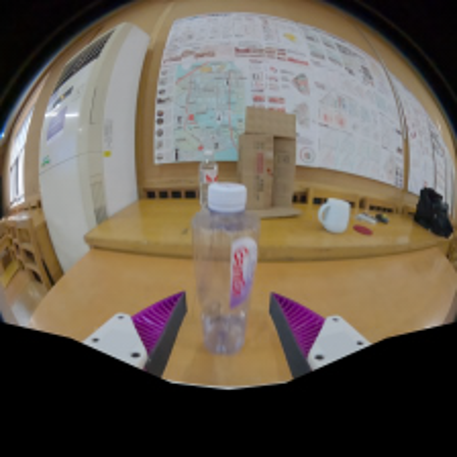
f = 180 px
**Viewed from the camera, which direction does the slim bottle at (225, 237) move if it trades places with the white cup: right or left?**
right

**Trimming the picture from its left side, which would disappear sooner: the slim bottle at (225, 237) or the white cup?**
the slim bottle

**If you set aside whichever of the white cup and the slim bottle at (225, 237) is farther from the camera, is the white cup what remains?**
no

